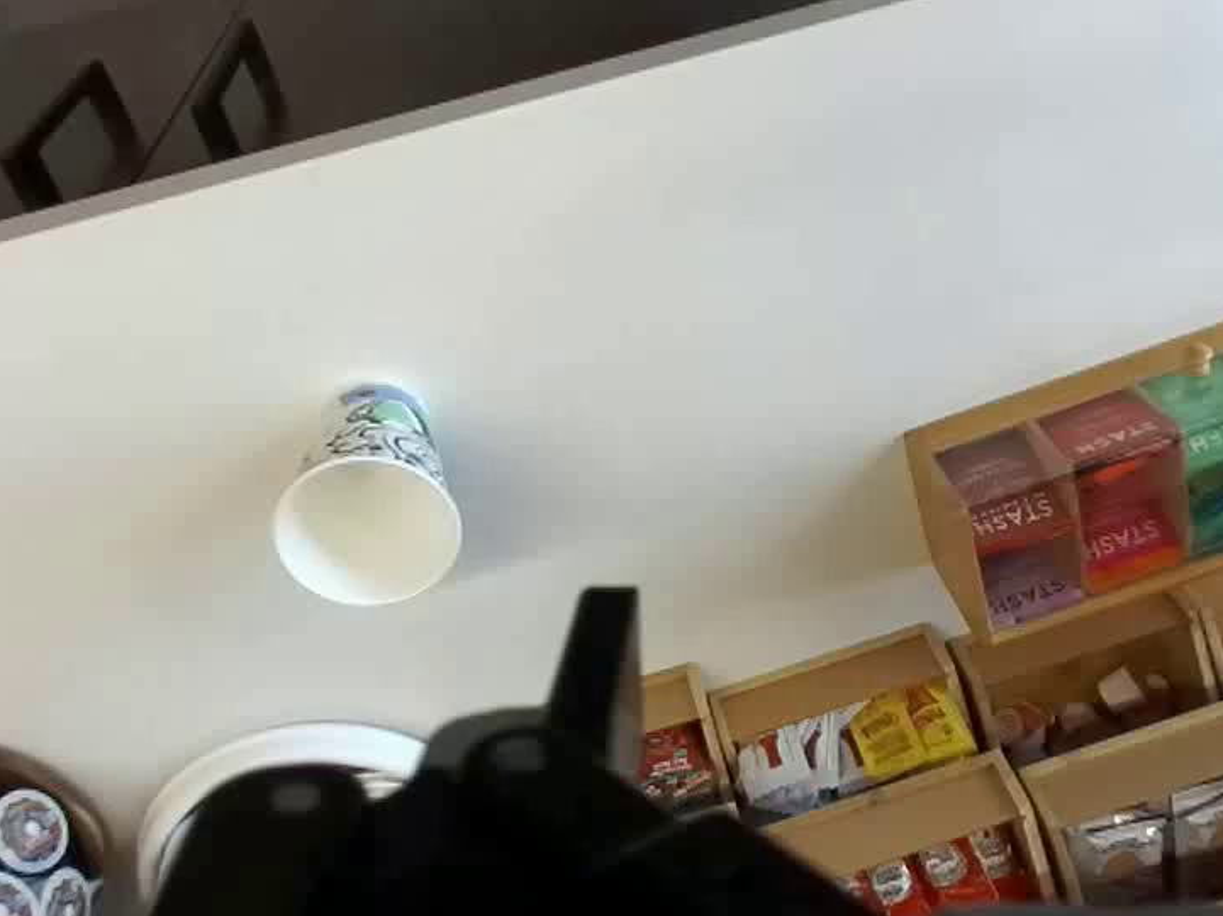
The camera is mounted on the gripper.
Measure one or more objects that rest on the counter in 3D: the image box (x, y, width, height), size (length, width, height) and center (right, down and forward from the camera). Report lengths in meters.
white paper cup: [273, 385, 188, 221], [0.091, 0.090, 0.116], [-0.126, 0.009, 0.676] m

